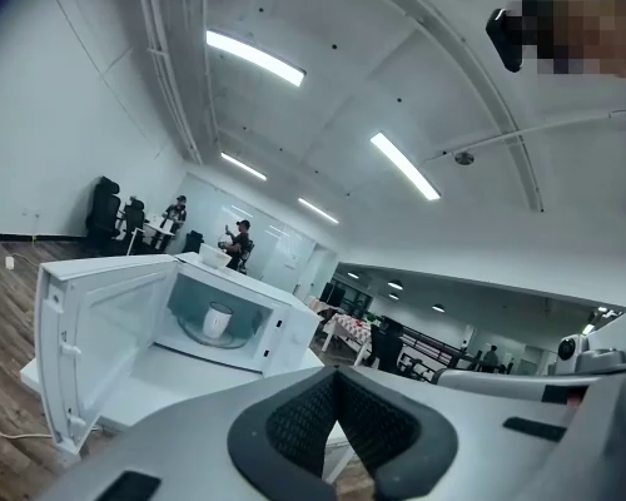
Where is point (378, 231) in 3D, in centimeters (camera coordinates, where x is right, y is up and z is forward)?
(180.6, 56.5, 504.0)

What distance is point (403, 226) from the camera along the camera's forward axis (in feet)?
13.85

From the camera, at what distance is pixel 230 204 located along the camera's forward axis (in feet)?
17.37

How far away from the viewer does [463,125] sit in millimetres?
1803

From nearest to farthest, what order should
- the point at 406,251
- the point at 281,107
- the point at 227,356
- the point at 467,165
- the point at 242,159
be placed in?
1. the point at 227,356
2. the point at 467,165
3. the point at 281,107
4. the point at 406,251
5. the point at 242,159

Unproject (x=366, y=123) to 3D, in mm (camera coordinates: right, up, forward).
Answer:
(813, 2104, 2763)

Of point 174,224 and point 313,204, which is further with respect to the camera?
point 313,204

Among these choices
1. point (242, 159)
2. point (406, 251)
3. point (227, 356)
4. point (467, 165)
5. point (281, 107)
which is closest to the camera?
point (227, 356)

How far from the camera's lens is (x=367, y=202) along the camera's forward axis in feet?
16.80

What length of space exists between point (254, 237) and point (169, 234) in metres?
2.38

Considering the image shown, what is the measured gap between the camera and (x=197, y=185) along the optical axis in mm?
4992

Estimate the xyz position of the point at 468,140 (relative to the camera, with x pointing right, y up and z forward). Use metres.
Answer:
(2.055, 1.584, 1.930)

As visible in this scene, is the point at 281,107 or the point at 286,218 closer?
the point at 281,107

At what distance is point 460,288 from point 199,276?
548.2 cm

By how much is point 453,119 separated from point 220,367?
3.21 metres

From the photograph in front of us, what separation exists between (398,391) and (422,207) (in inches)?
178.94

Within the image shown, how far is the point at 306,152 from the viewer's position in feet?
14.21

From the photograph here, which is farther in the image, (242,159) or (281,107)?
(242,159)

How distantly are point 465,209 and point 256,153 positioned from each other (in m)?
5.36

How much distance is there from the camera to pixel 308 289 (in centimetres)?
562.6

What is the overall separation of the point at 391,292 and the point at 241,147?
19.551ft

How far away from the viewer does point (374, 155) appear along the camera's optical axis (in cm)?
335.8

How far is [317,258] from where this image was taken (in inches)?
229.10
